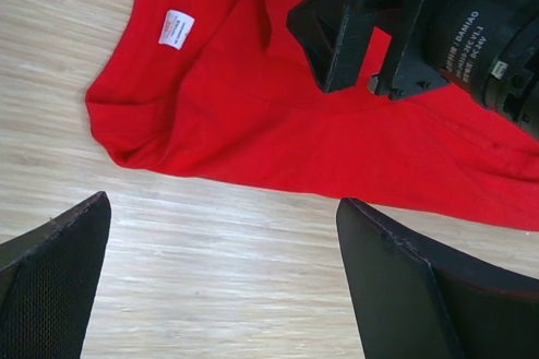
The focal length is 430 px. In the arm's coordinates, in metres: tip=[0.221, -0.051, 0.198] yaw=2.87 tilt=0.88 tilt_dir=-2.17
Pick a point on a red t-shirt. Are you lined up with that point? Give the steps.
Red t-shirt: at (229, 108)
Going straight down, the gripper lands at: (140, 161)
Gap right in the picture ≈ 0.071 m
Gap up in the picture ≈ 0.039 m
Picture right, in the arm's axes = (cos(yaw), sin(yaw)) = (cos(2.87), sin(2.87)) = (-0.963, 0.268)
Picture up, in the arm's axes = (-sin(yaw), cos(yaw)) = (-0.268, -0.963)
Move = gap right × picture right + gap up × picture up = 0.071 × (-0.963, 0.268) + 0.039 × (-0.268, -0.963) = (-0.079, -0.019) m
New position = tip + move = (0.221, -0.051) + (-0.079, -0.019) = (0.142, -0.070) m
Distance to move = √((-0.079)² + (-0.019)²) = 0.081 m
Lined up (within 0.02 m)? 0.081 ≥ 0.02, so no
